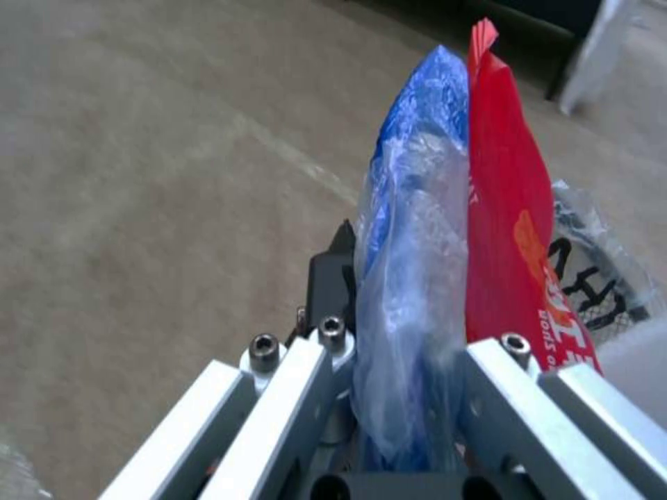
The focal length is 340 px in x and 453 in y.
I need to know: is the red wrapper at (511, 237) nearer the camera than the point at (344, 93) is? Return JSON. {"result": true}
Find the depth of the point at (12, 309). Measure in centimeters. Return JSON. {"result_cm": 44.6}
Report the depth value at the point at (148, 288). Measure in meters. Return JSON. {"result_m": 0.500}
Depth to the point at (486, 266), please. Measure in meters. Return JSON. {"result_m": 0.103}
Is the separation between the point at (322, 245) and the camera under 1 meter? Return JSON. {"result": true}
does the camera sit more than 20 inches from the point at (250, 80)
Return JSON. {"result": true}
